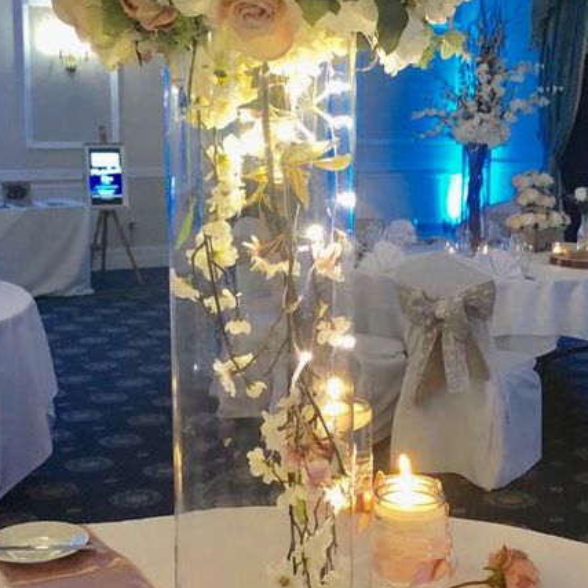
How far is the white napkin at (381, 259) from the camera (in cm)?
525.8
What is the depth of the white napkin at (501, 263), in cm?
515.6
